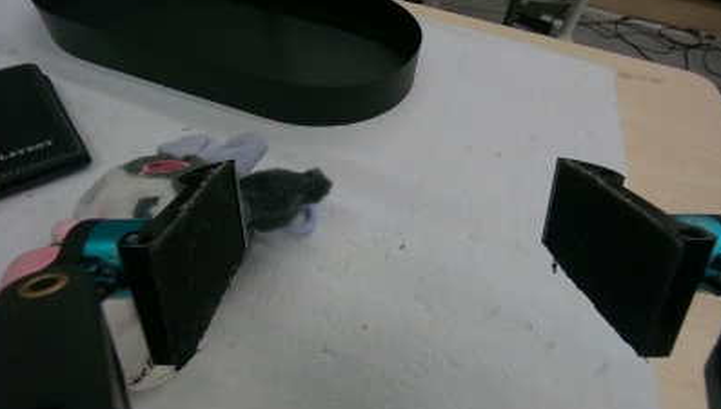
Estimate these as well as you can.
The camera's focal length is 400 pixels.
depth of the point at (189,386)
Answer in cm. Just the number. 15.0
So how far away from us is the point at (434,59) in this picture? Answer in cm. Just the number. 32.8
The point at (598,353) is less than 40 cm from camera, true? yes
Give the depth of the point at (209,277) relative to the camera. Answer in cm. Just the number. 8.4
